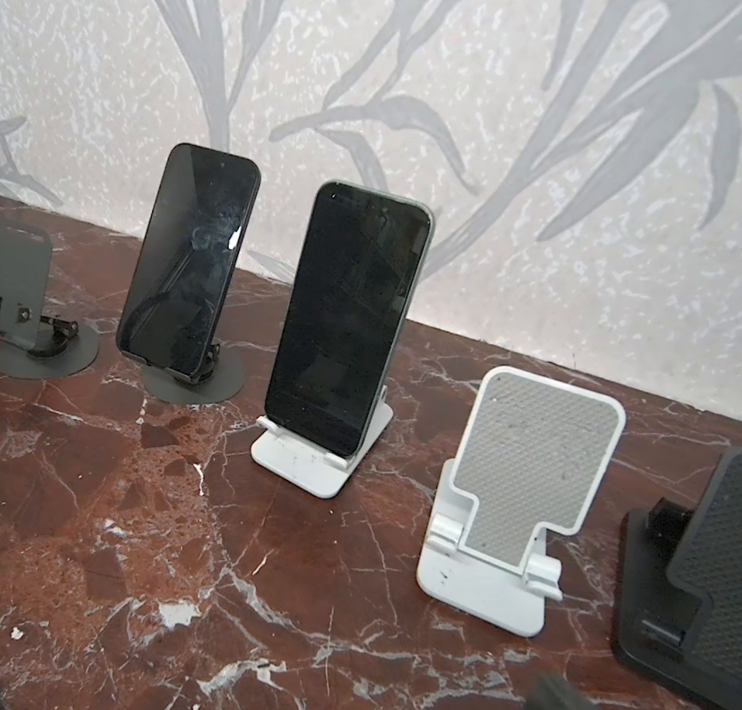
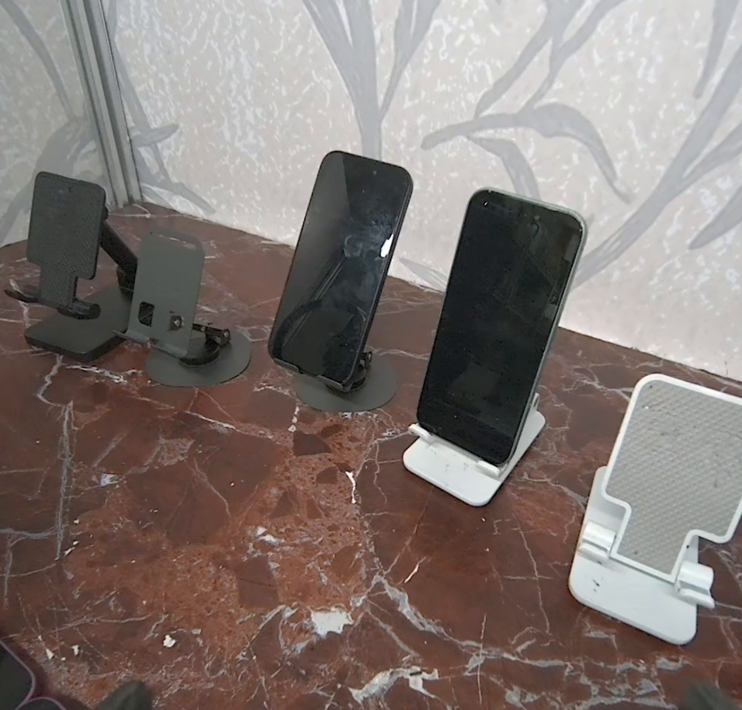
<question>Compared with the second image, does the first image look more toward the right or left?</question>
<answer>right</answer>
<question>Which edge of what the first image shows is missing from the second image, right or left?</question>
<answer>right</answer>
